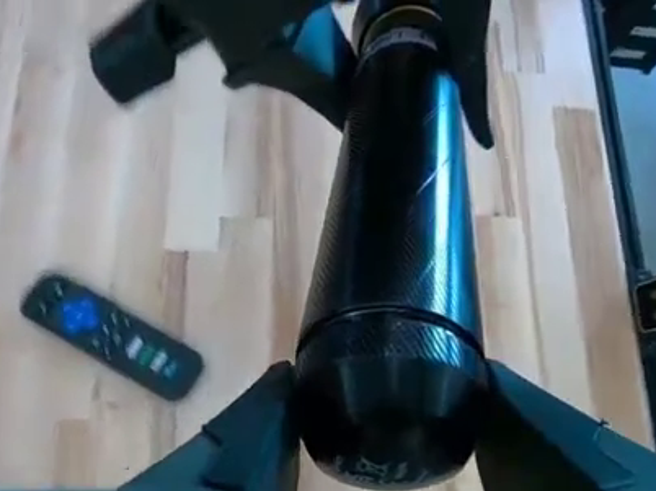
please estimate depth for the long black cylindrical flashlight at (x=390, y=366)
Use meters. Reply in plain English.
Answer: In this image, the depth of the long black cylindrical flashlight at (x=390, y=366) is roughly 0.086 meters.
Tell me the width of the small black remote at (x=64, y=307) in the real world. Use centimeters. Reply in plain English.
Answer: A gripper closing on the small black remote at (x=64, y=307) needs an opening of about 3.9 centimeters.
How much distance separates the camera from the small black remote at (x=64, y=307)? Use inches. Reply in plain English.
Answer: Seen from the camera, the small black remote at (x=64, y=307) lies at a depth of 15.2 inches.
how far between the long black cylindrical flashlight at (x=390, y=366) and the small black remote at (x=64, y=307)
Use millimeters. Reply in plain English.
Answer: The distance separating the long black cylindrical flashlight at (x=390, y=366) and the small black remote at (x=64, y=307) is roughly 367 millimeters.
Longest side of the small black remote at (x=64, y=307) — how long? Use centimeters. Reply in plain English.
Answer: Taking its longest dimension, the small black remote at (x=64, y=307) measures about 14.0 centimeters.
